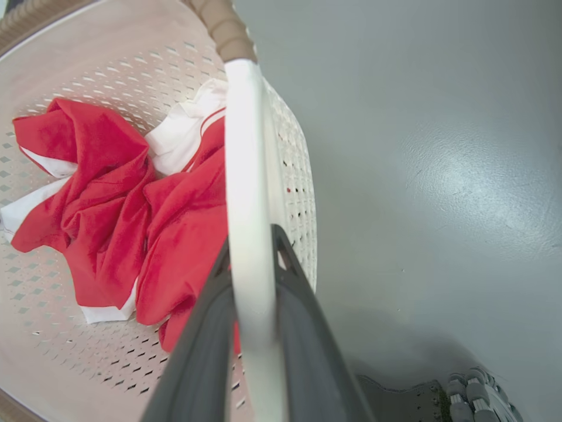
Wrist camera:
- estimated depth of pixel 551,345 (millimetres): 344
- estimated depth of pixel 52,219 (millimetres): 213
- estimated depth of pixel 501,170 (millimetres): 336
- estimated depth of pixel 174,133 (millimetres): 222
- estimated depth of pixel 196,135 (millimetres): 215
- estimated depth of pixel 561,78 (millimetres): 309
